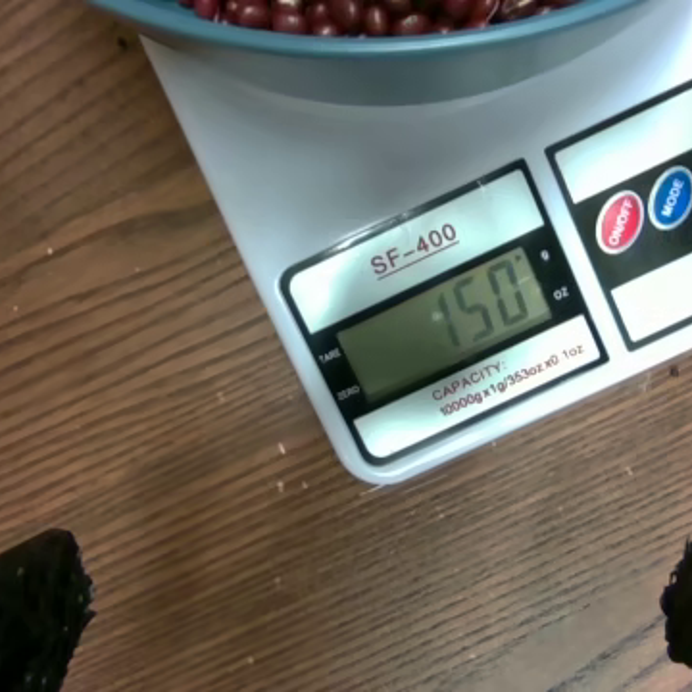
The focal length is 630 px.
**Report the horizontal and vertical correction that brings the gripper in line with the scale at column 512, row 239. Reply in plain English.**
In the wrist camera view, aligning the jaws with the scale at column 512, row 239 takes a move of 3.0 cm right and 2.8 cm up.

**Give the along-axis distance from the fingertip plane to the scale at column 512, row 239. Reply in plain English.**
To be level with the scale at column 512, row 239, the gripper must still advance 8.2 cm.

